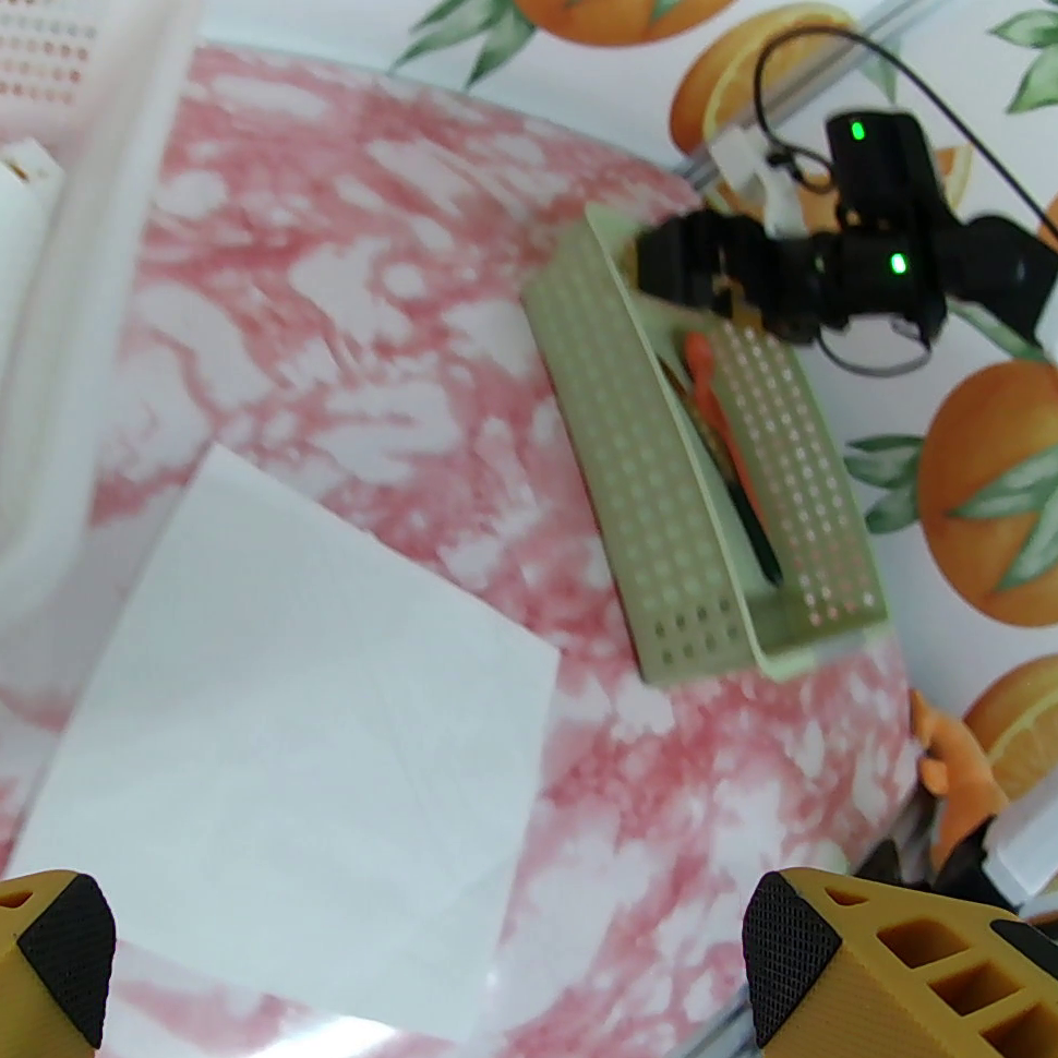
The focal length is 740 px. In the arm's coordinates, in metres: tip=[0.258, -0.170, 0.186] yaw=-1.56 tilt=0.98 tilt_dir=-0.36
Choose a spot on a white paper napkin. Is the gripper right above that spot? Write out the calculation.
White paper napkin: at (290, 741)
Spot straight below the gripper: (147, 867)
Offset right in the picture ≈ 0.056 m
Offset up in the picture ≈ 0.054 m
Picture right, in the arm's axes = (cos(yaw), sin(yaw)) = (cos(-1.56), sin(-1.56)) = (0.011, -1.000)
Picture up, in the arm's axes = (-sin(yaw), cos(yaw)) = (1.000, 0.011)
Move = offset right × picture right + offset up × picture up = 0.056 × (0.011, -1.000) + 0.054 × (1.000, 0.011) = (0.055, -0.055) m
Target = tip + move = (0.258, -0.170) + (0.055, -0.055) = (0.313, -0.225) m
Distance to move = √(0.055² + (-0.055)²) = 0.078 m
Lined up (within 0.02 m)? 0.078 ≥ 0.02, so no
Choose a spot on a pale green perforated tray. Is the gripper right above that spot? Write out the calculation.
Pale green perforated tray: at (673, 512)
Spot straight below the gripper: (147, 867)
Offset right in the picture ≈ 0.236 m
Offset up in the picture ≈ 0.175 m
Picture right, in the arm's axes = (cos(yaw), sin(yaw)) = (cos(-1.56), sin(-1.56)) = (0.011, -1.000)
Picture up, in the arm's axes = (-sin(yaw), cos(yaw)) = (1.000, 0.011)
Move = offset right × picture right + offset up × picture up = 0.236 × (0.011, -1.000) + 0.175 × (1.000, 0.011) = (0.178, -0.234) m
Target = tip + move = (0.258, -0.170) + (0.178, -0.234) = (0.436, -0.404) m
Distance to move = √(0.178² + (-0.234)²) = 0.294 m
Lined up (within 0.02 m)? 0.294 ≥ 0.02, so no
